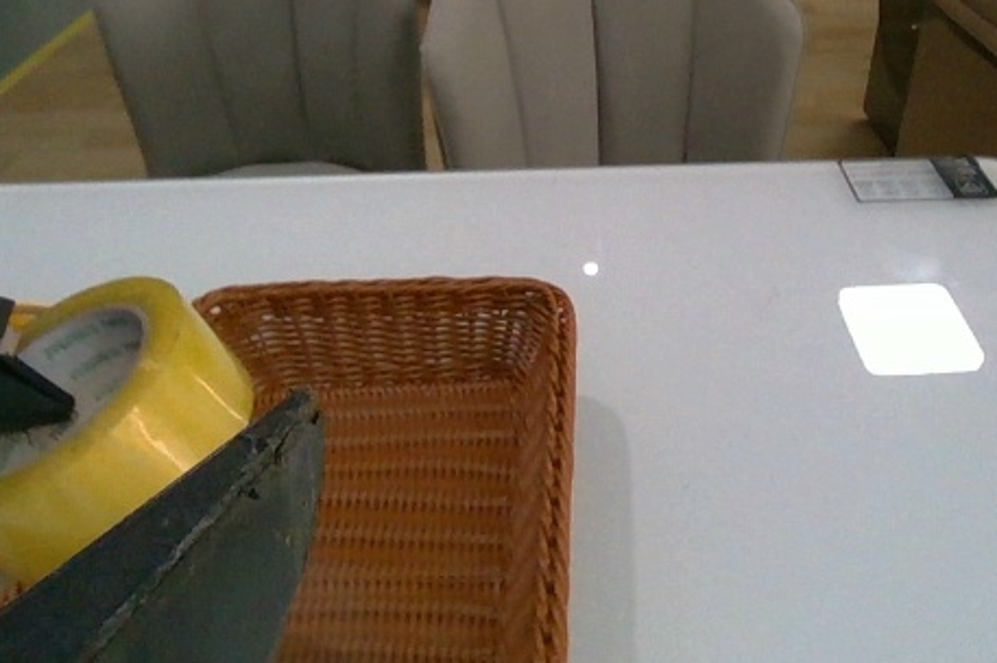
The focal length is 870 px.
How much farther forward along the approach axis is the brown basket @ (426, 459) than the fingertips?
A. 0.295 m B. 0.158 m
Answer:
A
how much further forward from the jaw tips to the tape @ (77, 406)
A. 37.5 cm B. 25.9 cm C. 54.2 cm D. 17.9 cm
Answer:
D
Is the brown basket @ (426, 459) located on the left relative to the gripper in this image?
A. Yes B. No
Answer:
A
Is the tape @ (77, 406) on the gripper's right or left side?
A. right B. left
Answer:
B
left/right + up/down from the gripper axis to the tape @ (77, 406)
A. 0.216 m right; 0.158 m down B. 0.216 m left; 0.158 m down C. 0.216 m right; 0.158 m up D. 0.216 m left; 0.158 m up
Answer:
B
